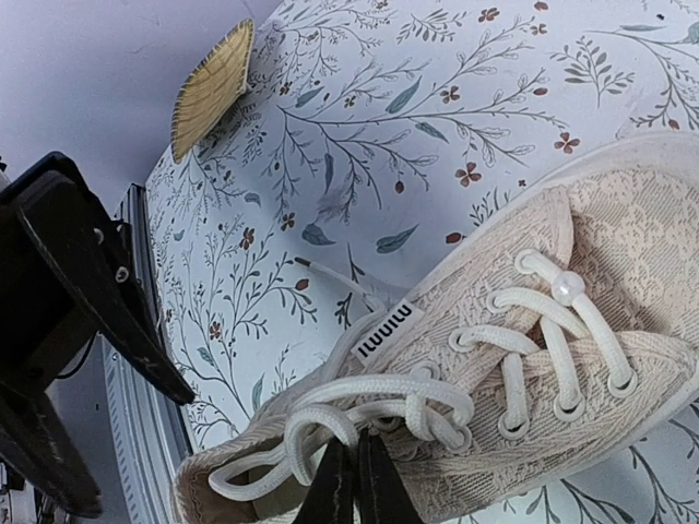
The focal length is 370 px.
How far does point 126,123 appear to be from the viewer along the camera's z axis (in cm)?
52.8

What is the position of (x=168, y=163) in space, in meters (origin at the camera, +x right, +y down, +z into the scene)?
(-0.269, -0.142, 0.490)

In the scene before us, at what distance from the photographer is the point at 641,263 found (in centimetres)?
9.2

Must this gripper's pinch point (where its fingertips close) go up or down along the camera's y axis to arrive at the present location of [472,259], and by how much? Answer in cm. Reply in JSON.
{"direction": "up", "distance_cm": 5.3}

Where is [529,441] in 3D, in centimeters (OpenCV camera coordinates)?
(4.7, 4.8, 8.3)

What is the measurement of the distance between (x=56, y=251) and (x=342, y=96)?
0.799ft

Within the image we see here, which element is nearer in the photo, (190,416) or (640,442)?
(640,442)

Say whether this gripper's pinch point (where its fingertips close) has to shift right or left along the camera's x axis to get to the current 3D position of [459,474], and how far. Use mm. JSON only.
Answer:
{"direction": "right", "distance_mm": 28}

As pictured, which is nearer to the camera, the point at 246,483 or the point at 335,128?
the point at 246,483

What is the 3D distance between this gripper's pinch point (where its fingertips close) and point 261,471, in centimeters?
4.3

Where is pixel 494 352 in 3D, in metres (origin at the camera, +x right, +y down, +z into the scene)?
(0.038, 0.025, 0.093)

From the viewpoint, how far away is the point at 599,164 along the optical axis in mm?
98

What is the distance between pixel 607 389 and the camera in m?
0.08

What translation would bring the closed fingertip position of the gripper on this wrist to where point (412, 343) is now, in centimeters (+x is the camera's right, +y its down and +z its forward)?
(1.6, -2.8, 1.3)

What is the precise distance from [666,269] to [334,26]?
1.198 ft

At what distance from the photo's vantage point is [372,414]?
8.9cm

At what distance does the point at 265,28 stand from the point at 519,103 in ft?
1.42

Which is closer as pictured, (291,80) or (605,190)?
(605,190)

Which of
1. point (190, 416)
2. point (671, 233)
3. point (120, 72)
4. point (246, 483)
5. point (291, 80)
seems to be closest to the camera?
point (671, 233)

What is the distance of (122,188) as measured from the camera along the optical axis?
1.951 feet

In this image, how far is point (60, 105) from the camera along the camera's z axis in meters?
0.44

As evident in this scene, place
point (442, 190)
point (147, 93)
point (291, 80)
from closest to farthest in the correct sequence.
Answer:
point (442, 190) < point (291, 80) < point (147, 93)

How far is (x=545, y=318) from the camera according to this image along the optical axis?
0.09 meters

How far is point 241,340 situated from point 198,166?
25.0 cm

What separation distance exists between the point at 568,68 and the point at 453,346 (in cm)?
17.1

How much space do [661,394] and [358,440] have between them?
0.08 metres

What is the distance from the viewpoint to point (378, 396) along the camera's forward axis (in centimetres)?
9.1
